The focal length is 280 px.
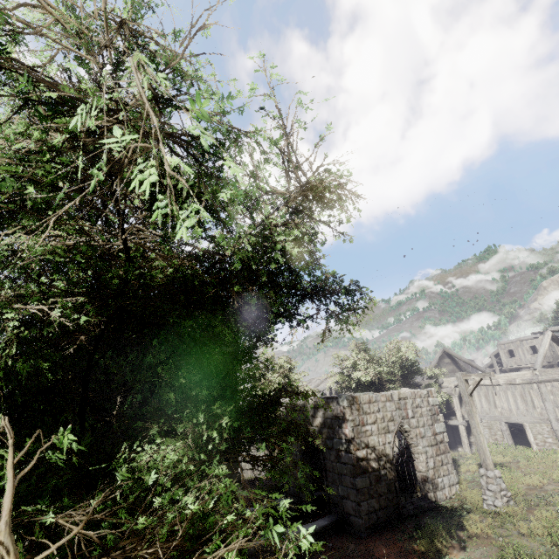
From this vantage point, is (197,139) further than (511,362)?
No

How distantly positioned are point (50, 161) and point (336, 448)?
1321 cm

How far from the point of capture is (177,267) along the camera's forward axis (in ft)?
12.8

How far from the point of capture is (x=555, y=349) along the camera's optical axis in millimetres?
31109

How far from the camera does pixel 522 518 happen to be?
924cm

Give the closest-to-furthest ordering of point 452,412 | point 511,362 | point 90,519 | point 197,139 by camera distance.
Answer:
point 197,139, point 90,519, point 452,412, point 511,362

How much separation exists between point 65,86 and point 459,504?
56.4ft

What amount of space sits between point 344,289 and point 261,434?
279 centimetres

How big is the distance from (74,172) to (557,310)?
10243 centimetres

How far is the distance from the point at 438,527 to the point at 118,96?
13125 mm

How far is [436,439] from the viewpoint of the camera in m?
13.4

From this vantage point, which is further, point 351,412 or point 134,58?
point 351,412

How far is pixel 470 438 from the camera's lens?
22.2 metres

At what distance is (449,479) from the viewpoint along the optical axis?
12.9 metres

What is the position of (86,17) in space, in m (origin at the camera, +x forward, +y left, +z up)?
(3.34, 2.31, 3.14)

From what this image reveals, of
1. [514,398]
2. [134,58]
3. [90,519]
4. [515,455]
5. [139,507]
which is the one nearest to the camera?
[134,58]

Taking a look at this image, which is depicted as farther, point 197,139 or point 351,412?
point 351,412

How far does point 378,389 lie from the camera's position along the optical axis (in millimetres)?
21484

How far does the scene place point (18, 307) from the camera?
10.3 feet

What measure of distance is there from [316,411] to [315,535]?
4423 millimetres

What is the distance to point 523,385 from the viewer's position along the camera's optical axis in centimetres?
1983

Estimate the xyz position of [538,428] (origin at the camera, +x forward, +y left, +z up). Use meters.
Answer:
(18.70, -17.33, -9.97)

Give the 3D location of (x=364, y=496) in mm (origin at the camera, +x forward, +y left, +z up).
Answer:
(10672, -3252, -8287)
